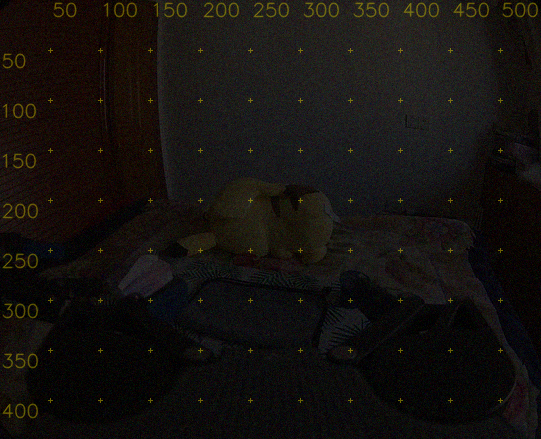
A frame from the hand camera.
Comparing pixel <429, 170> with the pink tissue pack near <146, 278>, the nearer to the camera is the pink tissue pack near <146, 278>.
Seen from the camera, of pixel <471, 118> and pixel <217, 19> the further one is pixel <217, 19>.
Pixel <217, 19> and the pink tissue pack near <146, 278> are 179 cm apart.
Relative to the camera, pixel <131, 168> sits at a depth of 156 cm.
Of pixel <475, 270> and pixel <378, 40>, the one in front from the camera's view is pixel <475, 270>.
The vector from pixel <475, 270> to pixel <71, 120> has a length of 148 cm.
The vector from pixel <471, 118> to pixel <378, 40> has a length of 78 cm.
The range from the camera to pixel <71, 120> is 64 cm.
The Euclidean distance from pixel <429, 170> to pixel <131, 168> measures 204 cm.
